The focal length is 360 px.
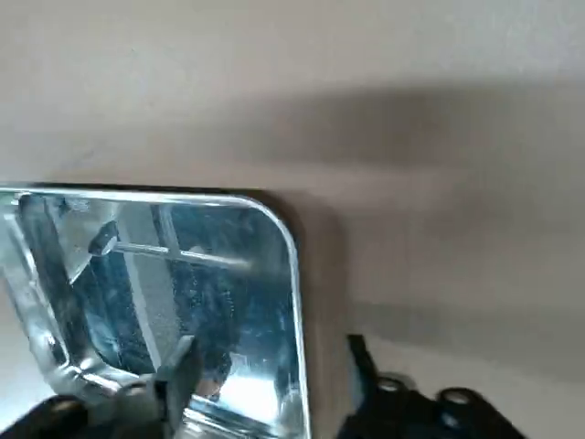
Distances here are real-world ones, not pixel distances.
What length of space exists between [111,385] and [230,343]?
0.517ft

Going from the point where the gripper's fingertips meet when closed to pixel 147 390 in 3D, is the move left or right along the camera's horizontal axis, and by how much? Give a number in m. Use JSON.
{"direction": "left", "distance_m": 0.035}

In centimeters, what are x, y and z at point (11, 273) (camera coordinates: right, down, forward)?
(-24.7, 4.6, 30.7)

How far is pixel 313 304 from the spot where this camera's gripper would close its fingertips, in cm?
4.3

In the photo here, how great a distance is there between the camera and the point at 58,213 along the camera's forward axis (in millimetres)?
265

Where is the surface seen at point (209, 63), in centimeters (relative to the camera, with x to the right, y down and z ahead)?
(-4.1, -7.6, 17.1)

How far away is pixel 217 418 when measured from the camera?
26.5 cm

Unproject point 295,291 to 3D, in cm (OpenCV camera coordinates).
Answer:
(0.1, 3.8, 19.1)

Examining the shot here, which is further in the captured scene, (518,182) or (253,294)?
(253,294)

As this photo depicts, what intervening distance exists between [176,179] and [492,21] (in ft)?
0.54

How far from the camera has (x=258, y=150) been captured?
0.18 meters

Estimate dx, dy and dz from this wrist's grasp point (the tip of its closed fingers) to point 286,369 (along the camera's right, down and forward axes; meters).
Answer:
(0.004, 0.037, 0.062)

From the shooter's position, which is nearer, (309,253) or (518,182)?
(518,182)

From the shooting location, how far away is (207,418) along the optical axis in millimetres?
268

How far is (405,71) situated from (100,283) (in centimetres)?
25.9

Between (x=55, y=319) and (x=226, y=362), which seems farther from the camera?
(x=55, y=319)

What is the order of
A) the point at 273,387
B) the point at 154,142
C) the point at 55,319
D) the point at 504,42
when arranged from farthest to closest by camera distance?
the point at 55,319
the point at 273,387
the point at 154,142
the point at 504,42

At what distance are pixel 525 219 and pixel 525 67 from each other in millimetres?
56

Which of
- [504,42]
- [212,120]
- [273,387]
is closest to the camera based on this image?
[504,42]

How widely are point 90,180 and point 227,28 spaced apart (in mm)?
144

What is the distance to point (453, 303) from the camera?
16.0 cm

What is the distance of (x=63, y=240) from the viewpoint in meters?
0.27

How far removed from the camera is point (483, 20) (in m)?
0.12

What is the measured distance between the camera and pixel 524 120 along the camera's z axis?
126 mm

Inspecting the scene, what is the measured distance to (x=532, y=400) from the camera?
0.16 m

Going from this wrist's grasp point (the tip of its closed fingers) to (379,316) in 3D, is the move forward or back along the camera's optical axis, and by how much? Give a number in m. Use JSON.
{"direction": "forward", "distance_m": 0.023}

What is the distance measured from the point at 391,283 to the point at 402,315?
0.060 ft
